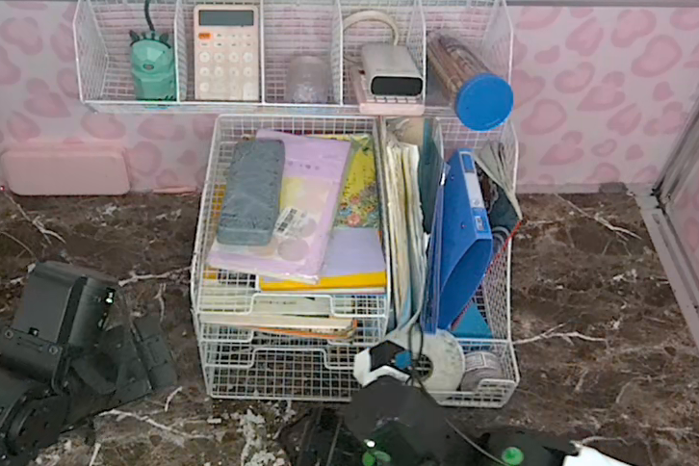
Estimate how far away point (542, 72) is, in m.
1.09
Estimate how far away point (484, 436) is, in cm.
59.2
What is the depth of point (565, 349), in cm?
103.6
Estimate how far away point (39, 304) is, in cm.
50.8
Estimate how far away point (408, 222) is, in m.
0.89
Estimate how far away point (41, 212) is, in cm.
121.3
